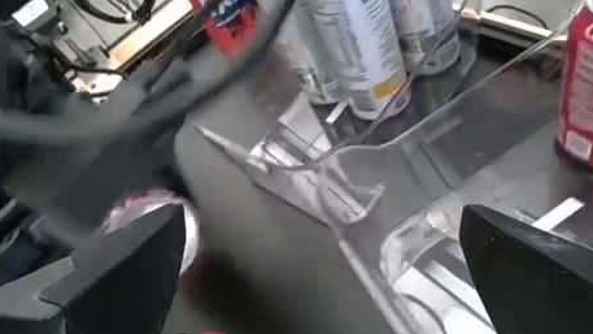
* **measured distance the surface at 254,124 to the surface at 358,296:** 22.8 cm
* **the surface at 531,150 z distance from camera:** 33.2 cm
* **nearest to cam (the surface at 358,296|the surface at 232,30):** the surface at 358,296
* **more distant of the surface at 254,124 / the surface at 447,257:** the surface at 254,124
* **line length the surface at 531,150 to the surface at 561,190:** 4.0 cm
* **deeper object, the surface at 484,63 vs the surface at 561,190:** the surface at 484,63
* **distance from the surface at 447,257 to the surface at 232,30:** 35.8 cm
